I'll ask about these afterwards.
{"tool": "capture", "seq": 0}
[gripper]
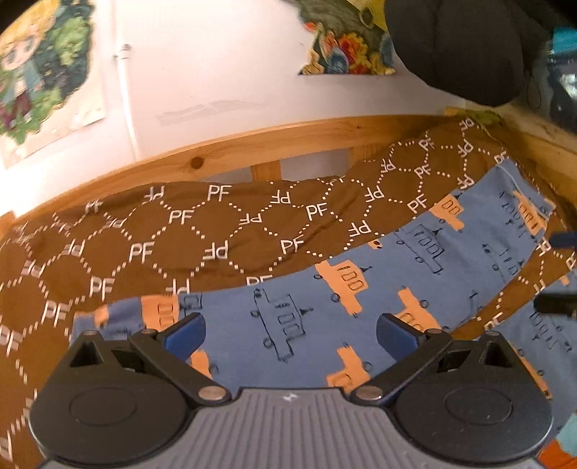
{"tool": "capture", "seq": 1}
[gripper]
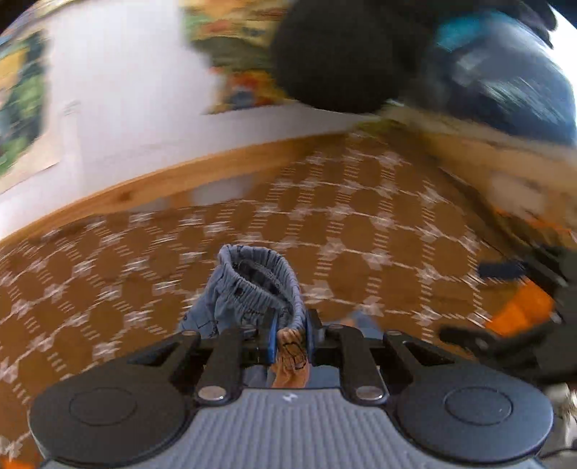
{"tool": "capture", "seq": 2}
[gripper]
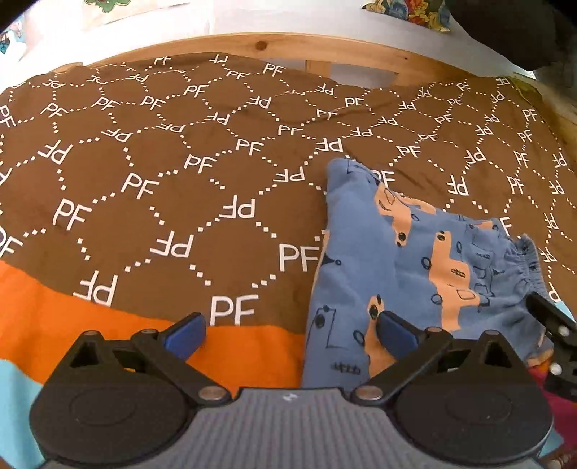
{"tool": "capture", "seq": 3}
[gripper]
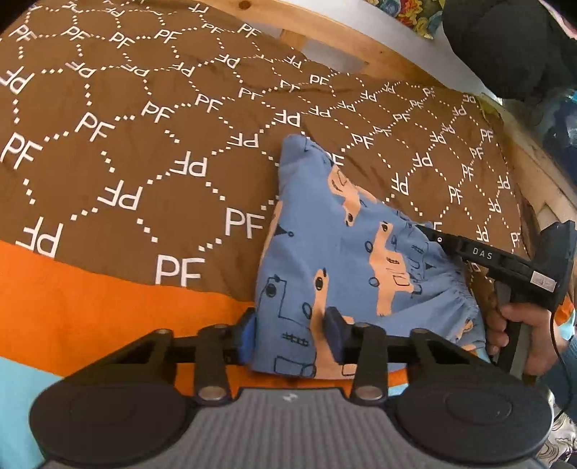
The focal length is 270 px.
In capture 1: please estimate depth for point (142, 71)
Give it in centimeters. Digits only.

44.0

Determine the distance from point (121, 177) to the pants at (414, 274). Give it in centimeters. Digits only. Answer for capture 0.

46.8

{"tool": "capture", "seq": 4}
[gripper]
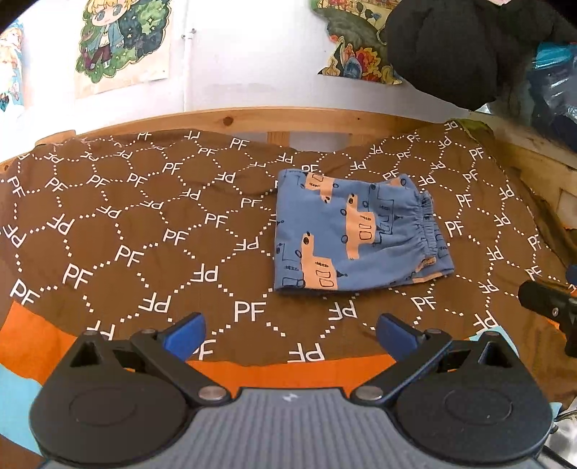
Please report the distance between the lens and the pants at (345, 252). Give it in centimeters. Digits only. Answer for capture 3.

21.0

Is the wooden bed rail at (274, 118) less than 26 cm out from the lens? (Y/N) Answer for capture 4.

N

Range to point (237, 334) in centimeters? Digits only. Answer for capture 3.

10.0

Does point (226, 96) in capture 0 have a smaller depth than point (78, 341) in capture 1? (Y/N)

N

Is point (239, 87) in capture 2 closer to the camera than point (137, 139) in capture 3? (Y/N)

N

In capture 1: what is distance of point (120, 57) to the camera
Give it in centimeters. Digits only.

40.2

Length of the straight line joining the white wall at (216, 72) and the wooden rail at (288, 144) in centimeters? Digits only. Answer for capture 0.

20.3

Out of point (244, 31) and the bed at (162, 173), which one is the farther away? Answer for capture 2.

point (244, 31)

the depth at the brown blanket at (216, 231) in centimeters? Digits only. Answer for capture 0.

38.3

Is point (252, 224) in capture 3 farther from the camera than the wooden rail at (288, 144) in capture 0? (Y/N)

N

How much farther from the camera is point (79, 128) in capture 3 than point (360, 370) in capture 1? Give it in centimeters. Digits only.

9.8

